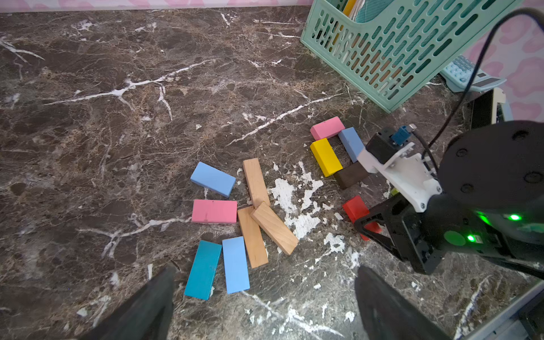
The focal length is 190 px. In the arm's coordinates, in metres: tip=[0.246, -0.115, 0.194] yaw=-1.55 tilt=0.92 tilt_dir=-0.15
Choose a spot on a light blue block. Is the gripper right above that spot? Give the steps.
Light blue block: pixel (350, 144)
Where the gripper would land: (238, 268)
Offset right in the image ≈ 0.192 m
Offset up in the image ≈ 0.188 m
Image right, in the arm's axes = (cos(yaw), sin(yaw)) = (cos(-1.55), sin(-1.55)) = (0.021, -1.000)
Image up, in the arm's axes = (-sin(yaw), cos(yaw)) = (1.000, 0.021)
Move = offset right · image right + offset up · image up = 0.192 · (0.021, -1.000) + 0.188 · (1.000, 0.021) = (0.192, -0.188) m
New position = tip + move = (0.246, -0.115) + (0.192, -0.188) = (0.438, -0.303) m
Length of the move = √(0.192² + (-0.188)²) = 0.269 m
Lined up (within 0.02 m)? 0.269 ≥ 0.02, so no
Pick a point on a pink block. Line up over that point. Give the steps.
Pink block: pixel (326, 128)
Where the gripper would land: (238, 268)
Offset right in the image ≈ 0.151 m
Offset up in the image ≈ 0.217 m
Image right, in the arm's axes = (cos(yaw), sin(yaw)) = (cos(-1.55), sin(-1.55)) = (0.021, -1.000)
Image up, in the arm's axes = (-sin(yaw), cos(yaw)) = (1.000, 0.021)
Move = offset right · image right + offset up · image up = 0.151 · (0.021, -1.000) + 0.217 · (1.000, 0.021) = (0.220, -0.146) m
New position = tip + move = (0.246, -0.115) + (0.220, -0.146) = (0.466, -0.261) m
Length of the move = √(0.220² + (-0.146)²) = 0.264 m
Lined up already (within 0.02 m)? 0.264 ≥ 0.02, so no
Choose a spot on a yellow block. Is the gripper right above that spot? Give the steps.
Yellow block: pixel (325, 157)
Where the gripper would land: (238, 268)
Offset right in the image ≈ 0.138 m
Offset up in the image ≈ 0.158 m
Image right, in the arm's axes = (cos(yaw), sin(yaw)) = (cos(-1.55), sin(-1.55)) = (0.021, -1.000)
Image up, in the arm's axes = (-sin(yaw), cos(yaw)) = (1.000, 0.021)
Move = offset right · image right + offset up · image up = 0.138 · (0.021, -1.000) + 0.158 · (1.000, 0.021) = (0.161, -0.135) m
New position = tip + move = (0.246, -0.115) + (0.161, -0.135) = (0.407, -0.250) m
Length of the move = √(0.161² + (-0.135)²) = 0.210 m
Lined up (within 0.02 m)? 0.210 ≥ 0.02, so no
